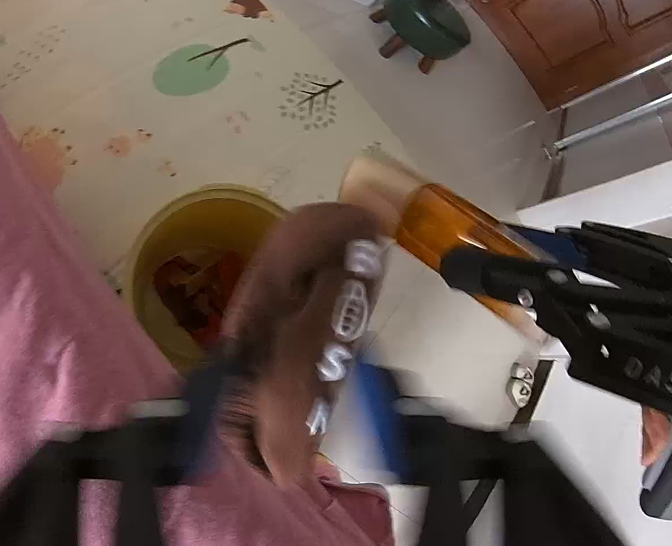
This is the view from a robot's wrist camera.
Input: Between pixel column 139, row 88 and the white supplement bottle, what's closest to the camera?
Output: I can't answer that: there isn't a white supplement bottle in the photo.
